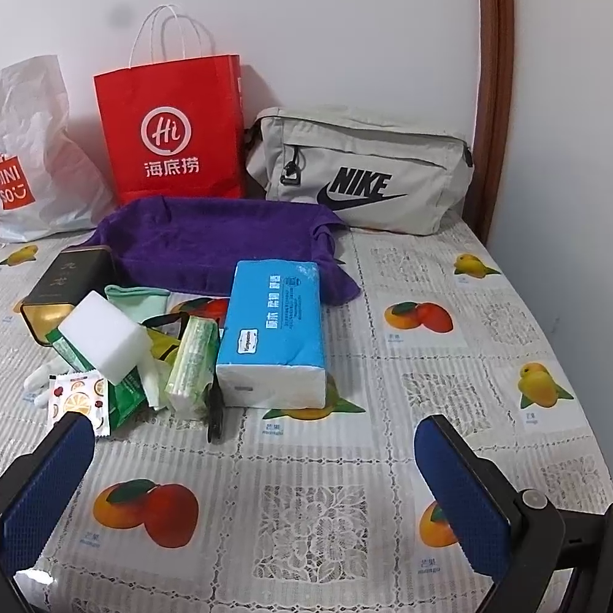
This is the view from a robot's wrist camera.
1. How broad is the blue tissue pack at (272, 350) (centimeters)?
8.3 cm
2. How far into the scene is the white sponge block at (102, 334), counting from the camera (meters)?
0.291 m
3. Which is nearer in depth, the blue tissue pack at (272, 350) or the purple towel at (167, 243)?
The blue tissue pack
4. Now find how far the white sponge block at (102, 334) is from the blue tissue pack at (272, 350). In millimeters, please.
140 mm
